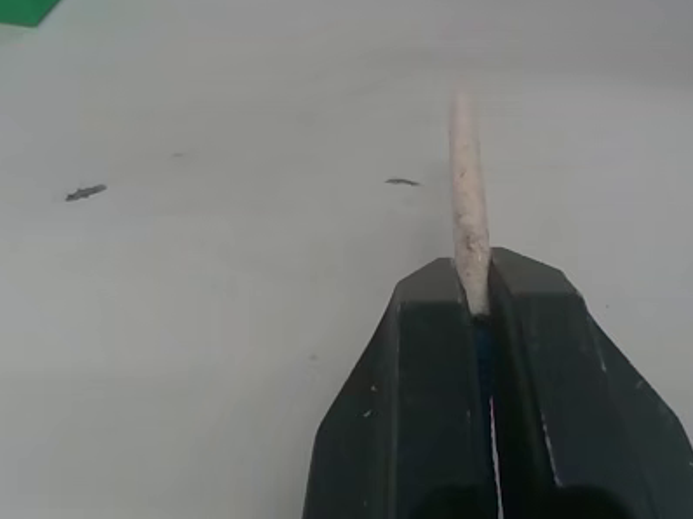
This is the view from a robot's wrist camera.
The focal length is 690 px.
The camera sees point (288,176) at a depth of 0.14 metres.
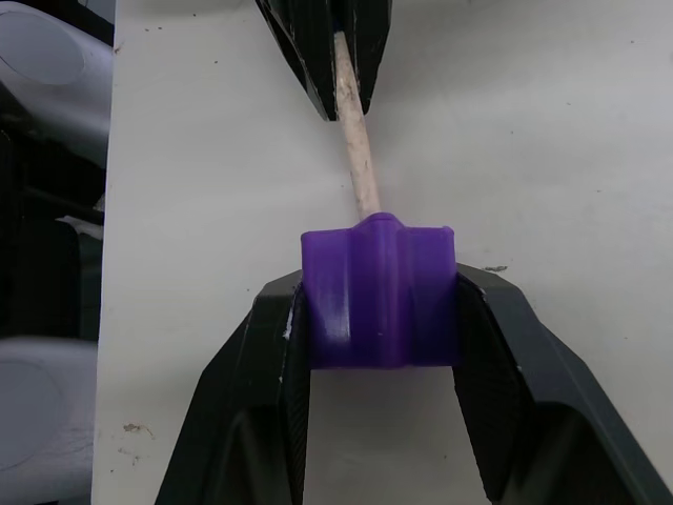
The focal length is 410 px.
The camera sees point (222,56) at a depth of 0.13 metres.
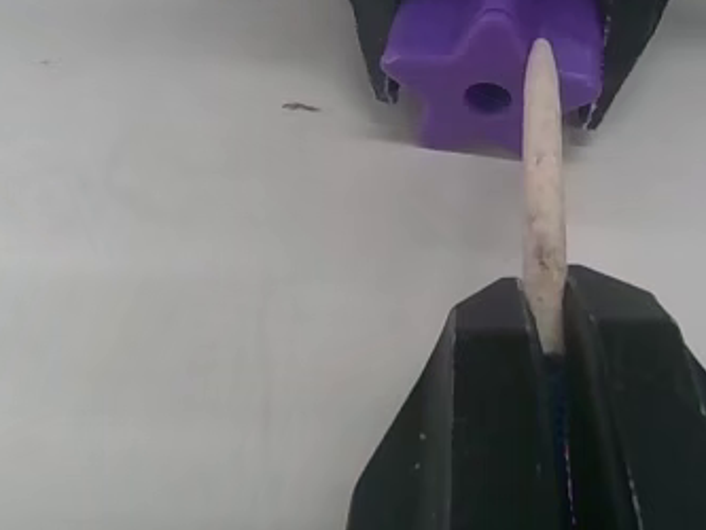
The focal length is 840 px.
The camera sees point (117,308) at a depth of 0.13 metres.
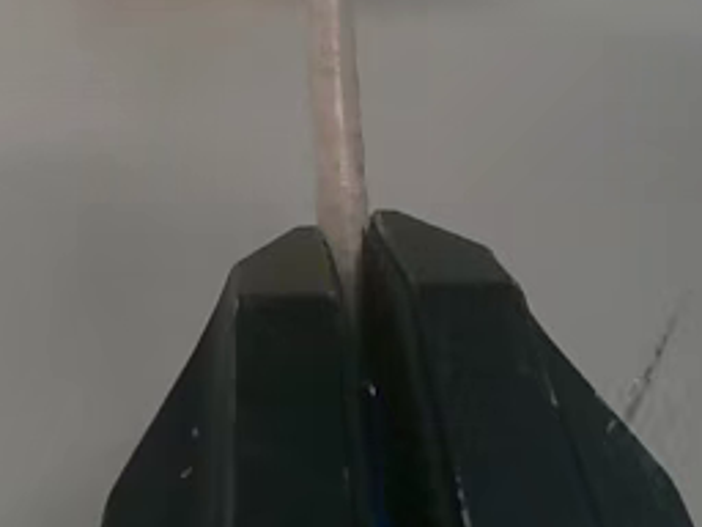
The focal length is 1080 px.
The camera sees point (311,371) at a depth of 0.07 metres.
